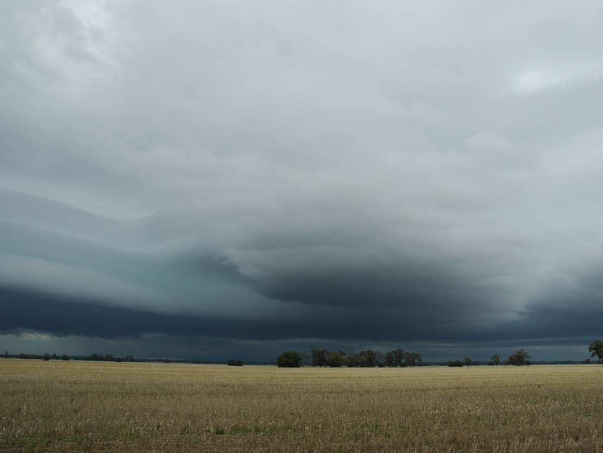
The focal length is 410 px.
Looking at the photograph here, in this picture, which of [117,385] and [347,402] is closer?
[347,402]

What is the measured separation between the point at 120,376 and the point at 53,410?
2676 centimetres

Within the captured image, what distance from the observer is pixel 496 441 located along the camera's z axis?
1265 cm

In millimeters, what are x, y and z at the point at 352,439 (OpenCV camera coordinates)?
(1732, 7219, 13655)

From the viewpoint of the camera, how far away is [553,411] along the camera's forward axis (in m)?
19.2

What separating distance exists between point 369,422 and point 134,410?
11011 millimetres

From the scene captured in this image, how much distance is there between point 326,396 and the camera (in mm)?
25884

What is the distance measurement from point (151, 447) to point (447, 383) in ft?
105

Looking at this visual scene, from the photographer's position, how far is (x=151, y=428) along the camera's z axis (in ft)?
50.4

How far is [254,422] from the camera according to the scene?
1648 cm

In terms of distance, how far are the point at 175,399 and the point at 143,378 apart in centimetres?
1967

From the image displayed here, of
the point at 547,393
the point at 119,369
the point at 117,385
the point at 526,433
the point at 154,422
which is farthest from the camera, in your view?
the point at 119,369

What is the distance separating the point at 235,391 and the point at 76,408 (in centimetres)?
1241

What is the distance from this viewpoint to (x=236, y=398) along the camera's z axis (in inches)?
962

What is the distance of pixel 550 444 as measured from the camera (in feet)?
40.5

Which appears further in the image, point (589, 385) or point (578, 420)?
point (589, 385)

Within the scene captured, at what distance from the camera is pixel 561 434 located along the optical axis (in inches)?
552

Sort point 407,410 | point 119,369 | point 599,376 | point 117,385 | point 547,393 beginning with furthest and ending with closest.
point 119,369, point 599,376, point 117,385, point 547,393, point 407,410

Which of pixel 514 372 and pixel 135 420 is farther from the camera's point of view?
pixel 514 372

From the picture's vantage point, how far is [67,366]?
227ft

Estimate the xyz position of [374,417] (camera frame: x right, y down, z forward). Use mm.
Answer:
(3225, 8350, 17583)

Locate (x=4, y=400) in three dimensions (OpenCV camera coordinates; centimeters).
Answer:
(-1530, 900, 2154)

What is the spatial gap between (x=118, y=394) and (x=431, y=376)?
4157 cm
